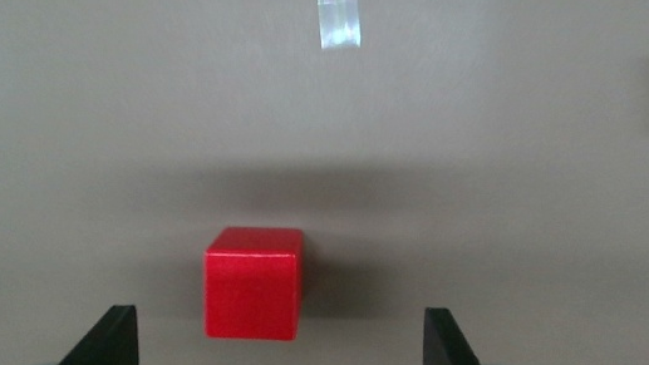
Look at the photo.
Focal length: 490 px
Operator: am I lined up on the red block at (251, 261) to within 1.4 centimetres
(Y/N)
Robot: N
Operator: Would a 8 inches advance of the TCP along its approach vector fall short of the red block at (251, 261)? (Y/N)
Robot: N
